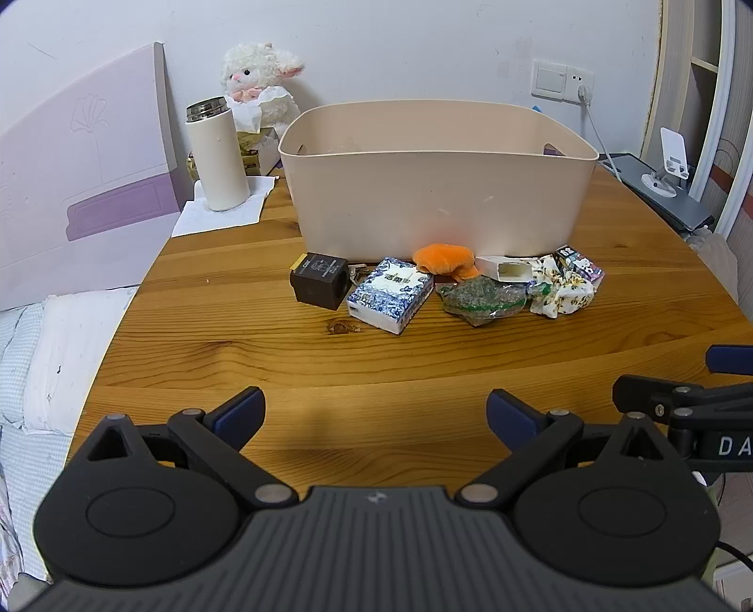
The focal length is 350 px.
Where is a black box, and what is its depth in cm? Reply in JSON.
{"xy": [320, 281], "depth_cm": 27.8}
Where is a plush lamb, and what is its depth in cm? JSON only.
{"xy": [254, 71], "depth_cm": 48.5}
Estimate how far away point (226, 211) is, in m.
0.438
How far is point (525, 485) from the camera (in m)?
0.063
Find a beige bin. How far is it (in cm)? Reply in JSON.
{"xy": [390, 177], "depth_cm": 26.0}
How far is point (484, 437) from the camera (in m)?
0.209
